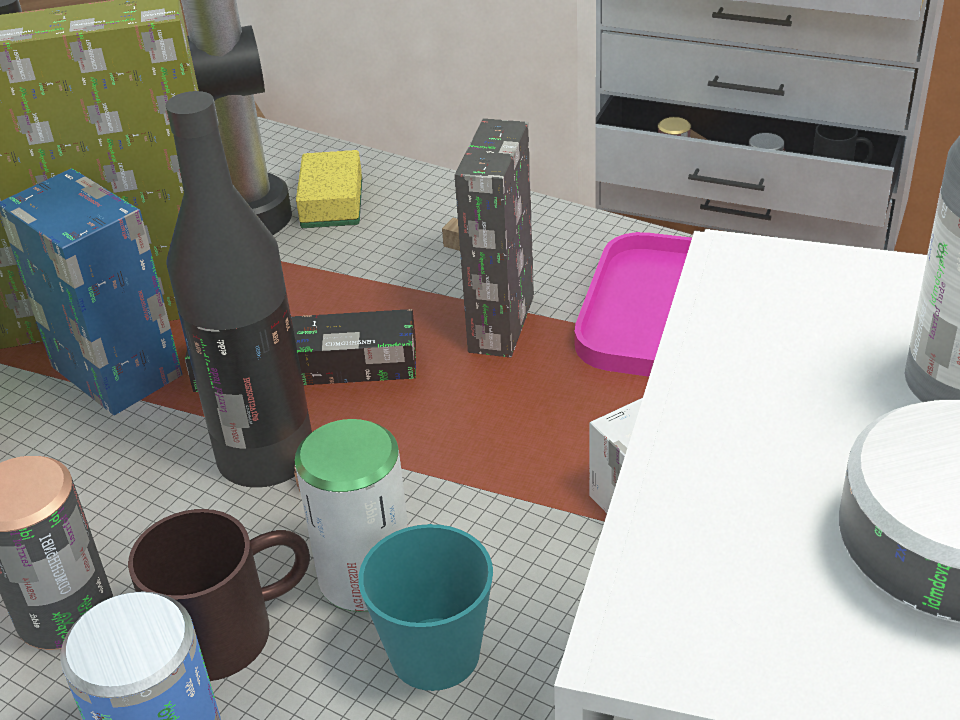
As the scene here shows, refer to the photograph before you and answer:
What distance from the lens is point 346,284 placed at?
117.0 cm

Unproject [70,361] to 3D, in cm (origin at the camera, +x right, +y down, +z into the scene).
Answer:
(-33.3, 0.1, 105.6)

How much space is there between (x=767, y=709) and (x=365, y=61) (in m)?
2.064

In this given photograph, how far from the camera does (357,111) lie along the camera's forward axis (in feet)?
8.004

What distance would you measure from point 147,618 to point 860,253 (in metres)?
0.437

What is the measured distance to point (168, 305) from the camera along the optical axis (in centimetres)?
113.0

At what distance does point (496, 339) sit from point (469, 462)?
129mm

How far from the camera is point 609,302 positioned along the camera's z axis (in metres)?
1.123

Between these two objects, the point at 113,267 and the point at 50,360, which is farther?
the point at 50,360

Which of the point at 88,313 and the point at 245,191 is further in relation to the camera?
the point at 245,191

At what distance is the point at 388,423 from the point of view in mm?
1021

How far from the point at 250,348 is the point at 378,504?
0.157m

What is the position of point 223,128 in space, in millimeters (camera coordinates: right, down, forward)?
(-232, -209, 1171)

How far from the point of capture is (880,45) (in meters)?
2.447

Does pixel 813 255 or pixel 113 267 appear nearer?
pixel 813 255

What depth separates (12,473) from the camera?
2.691ft

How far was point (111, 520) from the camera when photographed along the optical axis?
0.955m
